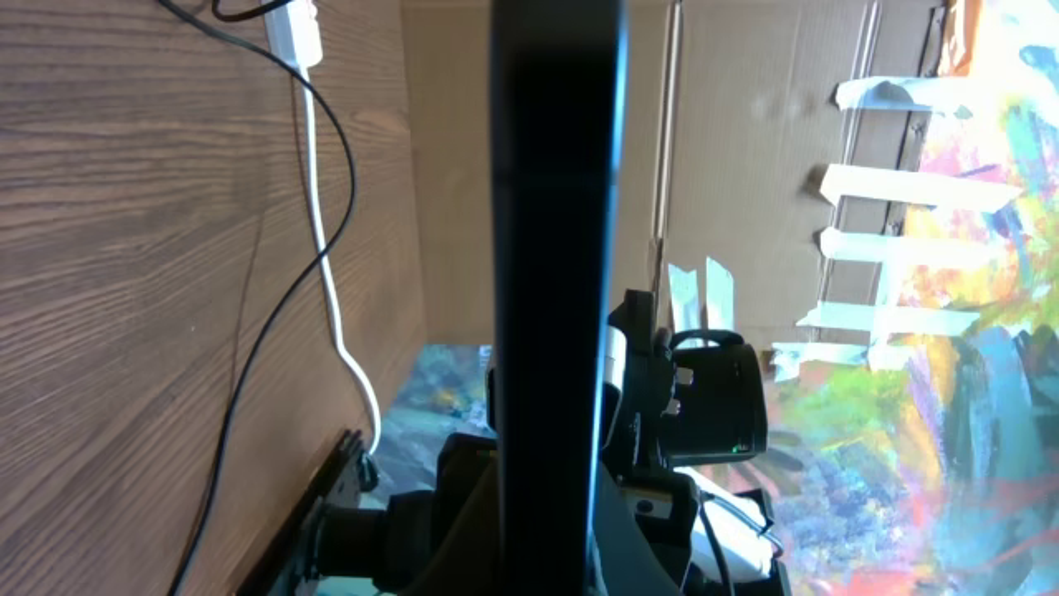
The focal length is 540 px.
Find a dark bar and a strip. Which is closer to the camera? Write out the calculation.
Dark bar: at (556, 85), depth ≈ 4.2 cm
Strip: at (851, 181), depth ≈ 91.4 cm
Comparison: 4.2 < 91.4
Closer to the camera: dark bar
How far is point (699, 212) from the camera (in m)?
0.937
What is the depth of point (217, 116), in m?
0.407
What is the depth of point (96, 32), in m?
0.301
